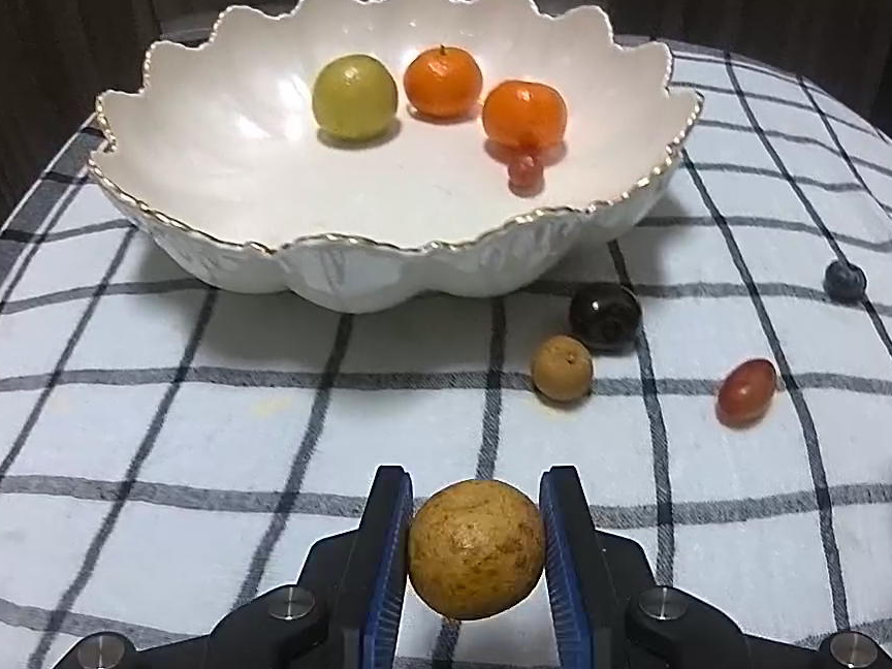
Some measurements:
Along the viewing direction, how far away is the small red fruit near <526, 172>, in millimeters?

298 mm

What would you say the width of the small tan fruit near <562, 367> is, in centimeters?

2.3 cm

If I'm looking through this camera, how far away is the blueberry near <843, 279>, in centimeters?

25.7 cm

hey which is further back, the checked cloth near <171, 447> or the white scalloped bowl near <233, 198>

The white scalloped bowl

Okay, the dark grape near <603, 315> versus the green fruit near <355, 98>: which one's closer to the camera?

The dark grape

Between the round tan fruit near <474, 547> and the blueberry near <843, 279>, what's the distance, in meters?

0.237 m

